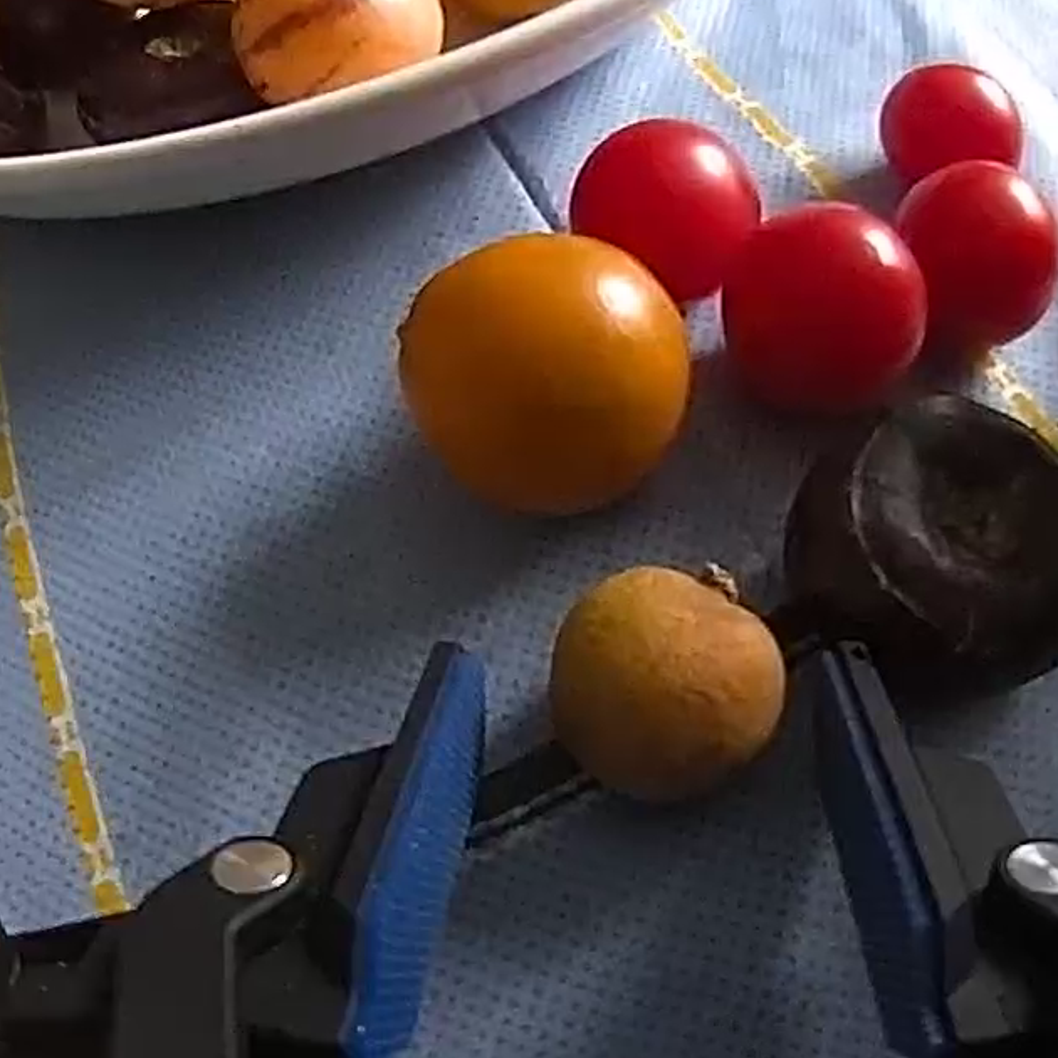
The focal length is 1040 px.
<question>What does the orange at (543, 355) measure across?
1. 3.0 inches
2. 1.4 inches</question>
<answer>2</answer>
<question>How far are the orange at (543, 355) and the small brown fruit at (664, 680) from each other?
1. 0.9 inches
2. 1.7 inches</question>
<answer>2</answer>
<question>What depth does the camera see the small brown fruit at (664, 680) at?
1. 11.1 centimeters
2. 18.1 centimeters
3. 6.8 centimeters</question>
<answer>1</answer>
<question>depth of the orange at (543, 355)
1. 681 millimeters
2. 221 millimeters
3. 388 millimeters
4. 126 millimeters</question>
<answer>4</answer>
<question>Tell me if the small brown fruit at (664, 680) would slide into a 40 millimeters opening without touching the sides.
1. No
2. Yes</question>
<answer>2</answer>
